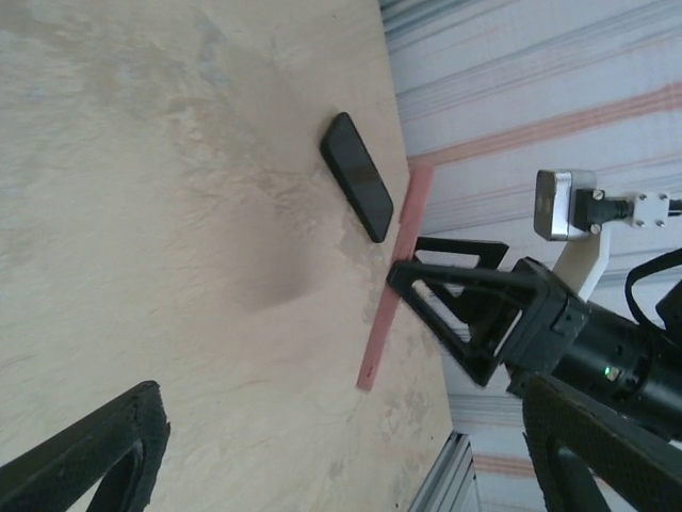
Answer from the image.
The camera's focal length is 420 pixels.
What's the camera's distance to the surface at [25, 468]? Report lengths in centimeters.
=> around 6.1 centimeters
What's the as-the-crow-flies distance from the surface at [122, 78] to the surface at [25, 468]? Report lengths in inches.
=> around 9.8 inches
